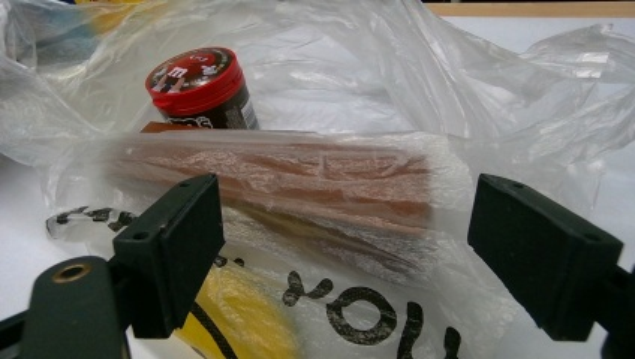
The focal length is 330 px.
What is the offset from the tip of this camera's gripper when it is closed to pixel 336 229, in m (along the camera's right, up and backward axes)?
(-0.001, -0.014, -0.022)

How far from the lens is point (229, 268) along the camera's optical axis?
0.466 ft

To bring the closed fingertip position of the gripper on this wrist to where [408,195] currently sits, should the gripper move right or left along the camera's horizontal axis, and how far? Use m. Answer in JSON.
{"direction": "right", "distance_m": 0.026}

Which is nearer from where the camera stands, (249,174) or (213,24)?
(249,174)

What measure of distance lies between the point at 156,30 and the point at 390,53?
0.185m

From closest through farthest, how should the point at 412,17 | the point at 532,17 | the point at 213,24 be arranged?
1. the point at 412,17
2. the point at 213,24
3. the point at 532,17

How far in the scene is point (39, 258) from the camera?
221mm

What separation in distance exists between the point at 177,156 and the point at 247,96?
0.300 feet

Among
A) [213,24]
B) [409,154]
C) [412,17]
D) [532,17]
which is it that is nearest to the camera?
[409,154]

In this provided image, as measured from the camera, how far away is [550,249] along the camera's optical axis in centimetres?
6.9

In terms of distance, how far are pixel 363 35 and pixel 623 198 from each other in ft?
0.637

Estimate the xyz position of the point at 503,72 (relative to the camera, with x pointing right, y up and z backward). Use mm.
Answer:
(102, 58, -176)

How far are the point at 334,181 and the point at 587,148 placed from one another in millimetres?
107

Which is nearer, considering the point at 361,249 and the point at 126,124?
the point at 361,249

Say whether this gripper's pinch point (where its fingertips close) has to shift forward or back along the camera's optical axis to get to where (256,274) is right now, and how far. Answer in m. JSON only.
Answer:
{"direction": "forward", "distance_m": 0.033}

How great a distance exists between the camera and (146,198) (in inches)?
6.69

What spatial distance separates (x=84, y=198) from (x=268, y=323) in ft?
0.429

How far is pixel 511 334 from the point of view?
14.8cm

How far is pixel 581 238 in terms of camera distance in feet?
0.207

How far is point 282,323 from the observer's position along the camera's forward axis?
0.423ft

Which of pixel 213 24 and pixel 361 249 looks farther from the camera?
pixel 213 24

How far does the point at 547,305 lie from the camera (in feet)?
0.228

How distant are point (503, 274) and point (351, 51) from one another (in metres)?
0.231

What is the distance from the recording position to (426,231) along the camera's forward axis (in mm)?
124

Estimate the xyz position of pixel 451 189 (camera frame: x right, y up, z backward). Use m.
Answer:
(0.052, -0.004, -0.124)

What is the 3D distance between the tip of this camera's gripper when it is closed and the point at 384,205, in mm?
24

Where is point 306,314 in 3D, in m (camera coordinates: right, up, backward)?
(-0.004, -0.054, -0.128)
